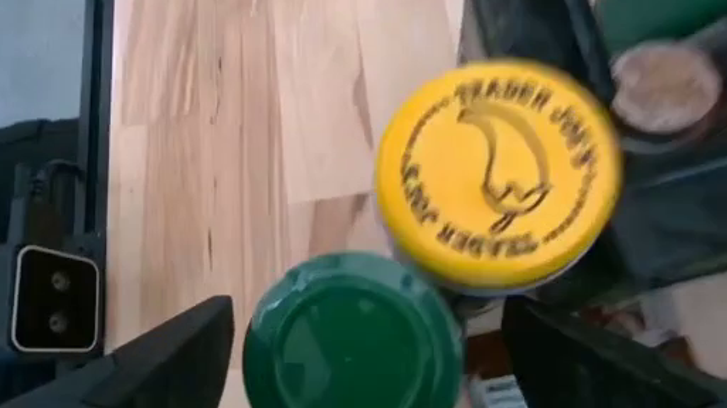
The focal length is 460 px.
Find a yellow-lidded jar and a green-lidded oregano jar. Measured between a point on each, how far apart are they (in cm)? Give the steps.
Yellow-lidded jar: pixel (493, 173), depth ≈ 9.3 cm
Green-lidded oregano jar: pixel (353, 364), depth ≈ 8.8 cm
Difference in the image plane ≈ 4.7 cm
Depth difference = 9.3 - 8.8 = 0.5 cm
Straight-line distance = √(difference in the image plane² + depth difference²) = √(4.7² + 0.5²) = 4.7 cm
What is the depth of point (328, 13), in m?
0.239
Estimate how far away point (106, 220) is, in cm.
23.2
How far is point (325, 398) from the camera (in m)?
0.087
